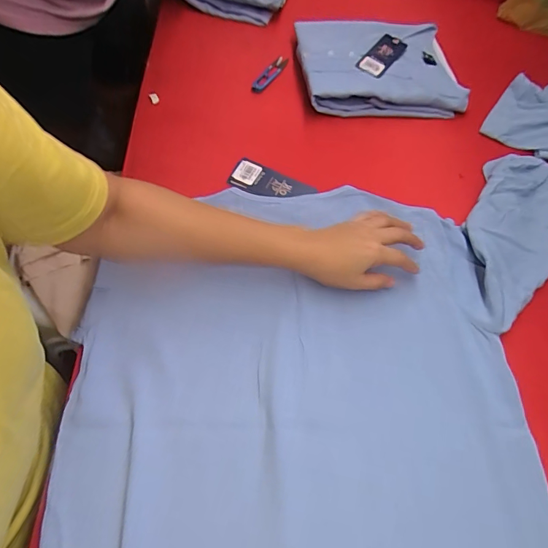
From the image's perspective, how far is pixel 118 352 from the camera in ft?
1.379

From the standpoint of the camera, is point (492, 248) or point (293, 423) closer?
point (293, 423)

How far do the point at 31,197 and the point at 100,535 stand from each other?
0.306 meters

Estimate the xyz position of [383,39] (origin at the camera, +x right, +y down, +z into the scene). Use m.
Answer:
(0.185, -0.395, 0.673)

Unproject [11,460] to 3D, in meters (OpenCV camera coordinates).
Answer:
(-0.177, 0.126, 0.268)

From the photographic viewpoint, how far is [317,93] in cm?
59.7

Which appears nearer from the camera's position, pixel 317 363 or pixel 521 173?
pixel 317 363

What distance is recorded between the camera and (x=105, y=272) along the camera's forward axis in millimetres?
470

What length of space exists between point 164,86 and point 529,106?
1.939 ft

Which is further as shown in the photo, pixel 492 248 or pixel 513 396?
pixel 492 248

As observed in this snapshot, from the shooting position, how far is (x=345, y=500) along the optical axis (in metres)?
0.379

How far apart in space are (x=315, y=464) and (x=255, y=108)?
1.697 ft

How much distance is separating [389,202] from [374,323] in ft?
0.596

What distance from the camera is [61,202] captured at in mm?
300

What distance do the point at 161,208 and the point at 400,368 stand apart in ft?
0.994

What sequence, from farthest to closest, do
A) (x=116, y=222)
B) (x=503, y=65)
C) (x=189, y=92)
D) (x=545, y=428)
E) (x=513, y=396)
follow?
(x=503, y=65) → (x=189, y=92) → (x=545, y=428) → (x=513, y=396) → (x=116, y=222)

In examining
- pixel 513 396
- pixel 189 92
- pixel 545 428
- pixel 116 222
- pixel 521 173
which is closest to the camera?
pixel 116 222

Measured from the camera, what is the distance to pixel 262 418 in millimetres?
403

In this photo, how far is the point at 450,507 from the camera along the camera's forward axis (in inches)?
14.66

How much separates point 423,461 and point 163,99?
0.620 meters

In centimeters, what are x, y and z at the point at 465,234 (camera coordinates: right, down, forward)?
(25.1, -5.2, 51.9)

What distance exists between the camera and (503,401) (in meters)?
0.417

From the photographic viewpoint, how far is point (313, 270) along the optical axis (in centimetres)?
43.1
